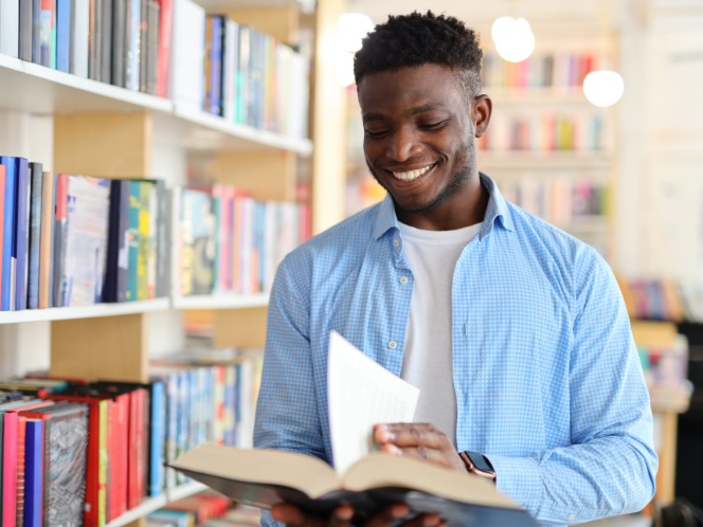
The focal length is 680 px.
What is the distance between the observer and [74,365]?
5.39 feet

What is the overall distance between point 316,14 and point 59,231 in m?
1.45

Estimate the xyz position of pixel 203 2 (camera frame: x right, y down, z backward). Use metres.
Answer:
(-0.47, -0.84, -2.18)

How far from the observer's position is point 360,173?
502 cm

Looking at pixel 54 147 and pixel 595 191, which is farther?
pixel 595 191

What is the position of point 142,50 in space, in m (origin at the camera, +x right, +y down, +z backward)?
(-0.48, -0.49, -1.56)

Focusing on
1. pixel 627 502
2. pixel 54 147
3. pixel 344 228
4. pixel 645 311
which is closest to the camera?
pixel 627 502

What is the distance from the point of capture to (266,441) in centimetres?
115

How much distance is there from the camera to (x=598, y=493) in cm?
102

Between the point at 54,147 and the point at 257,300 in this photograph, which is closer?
the point at 54,147

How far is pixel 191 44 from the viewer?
5.74ft

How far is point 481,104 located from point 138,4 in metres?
0.83

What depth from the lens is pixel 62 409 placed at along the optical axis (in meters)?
1.33

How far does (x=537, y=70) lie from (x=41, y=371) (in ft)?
13.5

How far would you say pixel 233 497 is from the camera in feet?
3.12

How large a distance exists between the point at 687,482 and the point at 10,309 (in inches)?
167

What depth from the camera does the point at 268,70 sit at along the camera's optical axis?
2.13 m

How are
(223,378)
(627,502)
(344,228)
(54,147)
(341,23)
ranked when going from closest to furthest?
(627,502) < (344,228) < (54,147) < (223,378) < (341,23)

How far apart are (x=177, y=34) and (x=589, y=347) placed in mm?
1217

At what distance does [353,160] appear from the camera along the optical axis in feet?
16.0

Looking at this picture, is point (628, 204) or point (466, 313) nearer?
point (466, 313)

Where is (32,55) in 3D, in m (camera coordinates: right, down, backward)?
(-0.60, -0.39, -1.26)

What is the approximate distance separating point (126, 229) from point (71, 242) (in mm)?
153
